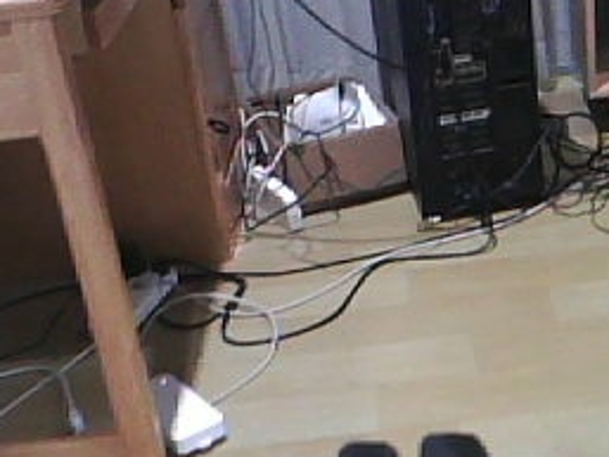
Question: Let me know the depth of point (214, 330).
Answer: Close to 206 cm.

Question: Camera distance of point (200, 327)?
Answer: 207 cm.

Question: How far is point (515, 247) from me, looking through this camera?
Answer: 217 cm.

Question: What's the range from the camera to point (280, 48)?
Answer: I'd estimate 292 cm.

Question: In this picture, how far from the camera is point (17, 72)?
Answer: Close to 135 cm.

